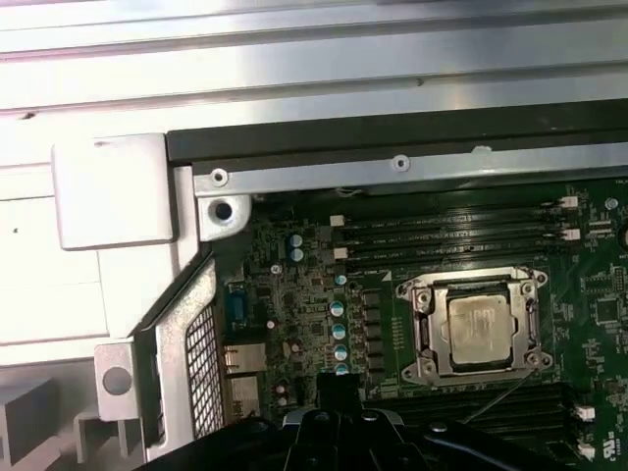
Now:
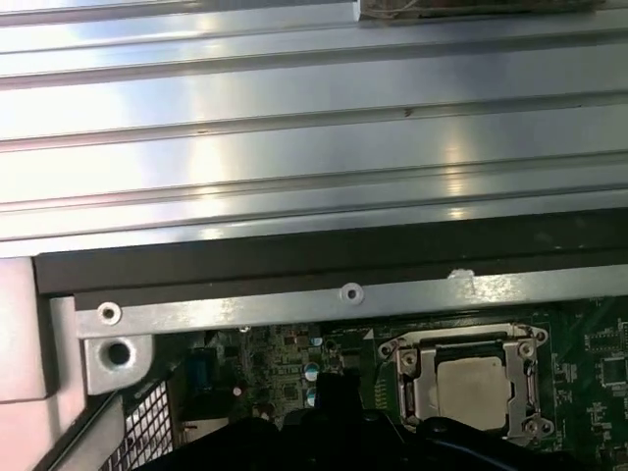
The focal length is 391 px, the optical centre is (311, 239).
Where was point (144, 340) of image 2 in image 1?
[244, 199]
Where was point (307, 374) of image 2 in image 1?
[333, 310]
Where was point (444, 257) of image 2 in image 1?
[470, 135]
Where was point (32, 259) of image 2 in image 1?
[164, 135]
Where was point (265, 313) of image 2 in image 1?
[335, 178]
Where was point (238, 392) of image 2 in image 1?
[272, 326]
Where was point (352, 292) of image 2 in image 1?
[401, 162]
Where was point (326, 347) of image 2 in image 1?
[349, 288]
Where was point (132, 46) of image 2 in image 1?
[174, 20]
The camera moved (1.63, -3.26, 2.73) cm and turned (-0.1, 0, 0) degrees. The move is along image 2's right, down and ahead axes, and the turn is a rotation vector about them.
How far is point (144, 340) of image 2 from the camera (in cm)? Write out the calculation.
Match in image 1: (244, 199)
Lens distortion: small
Without the rotation = (244, 199) rotated by (0.1, 0, 0) degrees = (244, 198)
Disparity in y = 198 - 340 = -142 px
Pixels from centre = 198 - 239 = -41 px
Depth = (focal length * move down - pixels from centre * move ahead) / disparity = (391 * (-3.26) - (-41) * 2.73) / (-142) = (-1274.66 - (-111.93)) / (-142) = -1162.73 / (-142) = 8.2 cm
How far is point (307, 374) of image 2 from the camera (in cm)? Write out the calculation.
Match in image 1: (333, 310)
Lens distortion: small
Without the rotation = (333, 310) rotated by (0.1, 0, 0) degrees = (333, 309)
Disparity in y = 309 - 374 = -65 px
Pixels from centre = 309 - 239 = 70 px
Depth = (focal length * move down - pixels from centre * move ahead) / disparity = (391 * (-3.26) - 70 * 2.73) / (-65) = (-1274.66 - 191.1) / (-65) = -1465.76 / (-65) = 22.6 cm
